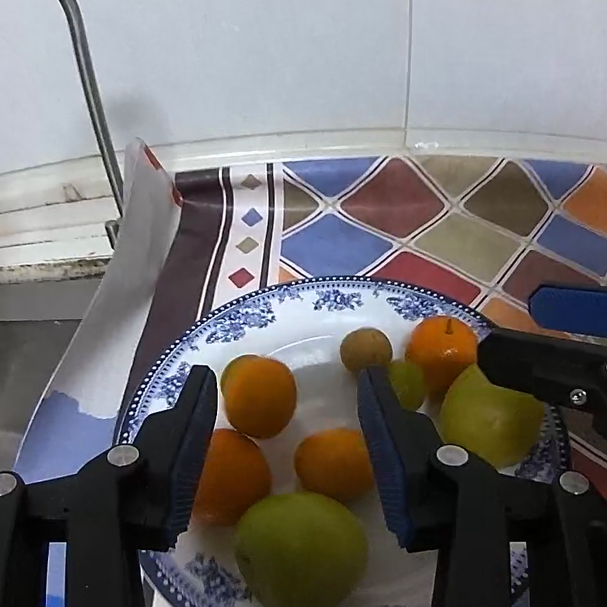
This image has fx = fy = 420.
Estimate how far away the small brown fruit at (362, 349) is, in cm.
21.4
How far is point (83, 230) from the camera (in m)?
0.36
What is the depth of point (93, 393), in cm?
22.0
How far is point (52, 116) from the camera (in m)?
0.32
